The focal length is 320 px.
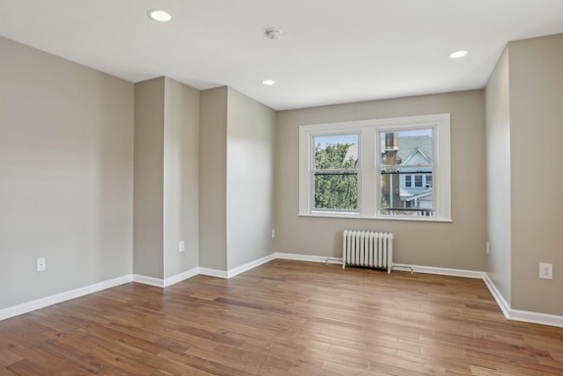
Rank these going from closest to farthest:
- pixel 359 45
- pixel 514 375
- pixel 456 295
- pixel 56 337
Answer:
pixel 514 375 → pixel 56 337 → pixel 359 45 → pixel 456 295

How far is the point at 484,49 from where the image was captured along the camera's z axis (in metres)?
3.03

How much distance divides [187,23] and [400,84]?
8.78 feet

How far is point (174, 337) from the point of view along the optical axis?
2.43 metres

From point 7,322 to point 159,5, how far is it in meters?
2.82

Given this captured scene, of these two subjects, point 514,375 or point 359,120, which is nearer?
point 514,375

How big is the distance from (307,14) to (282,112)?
2.94m

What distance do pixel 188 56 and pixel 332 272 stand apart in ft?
10.5

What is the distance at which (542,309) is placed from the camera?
8.95 ft

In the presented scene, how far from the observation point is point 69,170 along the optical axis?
321cm

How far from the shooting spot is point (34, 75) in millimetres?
2928

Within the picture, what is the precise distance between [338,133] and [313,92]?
89cm

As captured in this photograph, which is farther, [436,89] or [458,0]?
[436,89]

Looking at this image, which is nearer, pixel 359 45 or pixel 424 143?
pixel 359 45

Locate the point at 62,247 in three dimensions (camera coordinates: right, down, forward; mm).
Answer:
(-2189, 598, 3149)

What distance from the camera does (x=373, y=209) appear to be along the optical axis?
188 inches

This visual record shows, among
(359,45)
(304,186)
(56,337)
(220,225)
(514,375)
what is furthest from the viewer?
(304,186)

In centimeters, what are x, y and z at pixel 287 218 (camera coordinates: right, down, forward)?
(10, 50, 526)

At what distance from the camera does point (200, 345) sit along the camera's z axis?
2.31 meters

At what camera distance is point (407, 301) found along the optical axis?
10.7ft

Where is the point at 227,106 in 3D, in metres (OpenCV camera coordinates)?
(-0.69, -1.03, 4.09)

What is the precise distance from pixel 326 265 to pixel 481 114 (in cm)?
289

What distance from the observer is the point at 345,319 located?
9.17 feet
